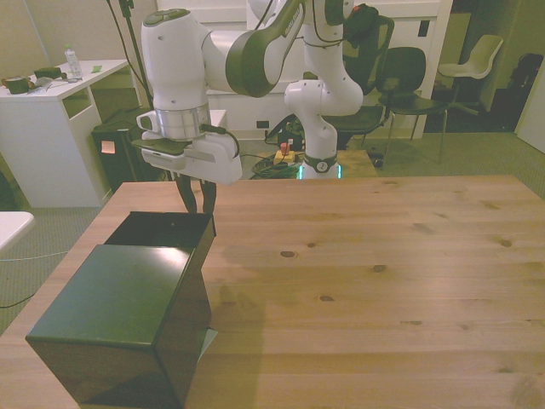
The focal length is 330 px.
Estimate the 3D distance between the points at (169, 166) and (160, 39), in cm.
21.8
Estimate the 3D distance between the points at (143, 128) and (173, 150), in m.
0.06
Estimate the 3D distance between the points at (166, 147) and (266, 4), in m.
0.33
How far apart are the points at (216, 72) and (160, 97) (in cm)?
9.6
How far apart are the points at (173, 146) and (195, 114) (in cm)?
8.9
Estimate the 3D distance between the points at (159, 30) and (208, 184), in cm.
24.4
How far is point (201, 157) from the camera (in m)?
0.56
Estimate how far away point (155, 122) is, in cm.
53.6
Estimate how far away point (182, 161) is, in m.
0.58
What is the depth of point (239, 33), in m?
0.51
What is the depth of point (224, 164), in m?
0.53
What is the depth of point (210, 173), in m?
0.56
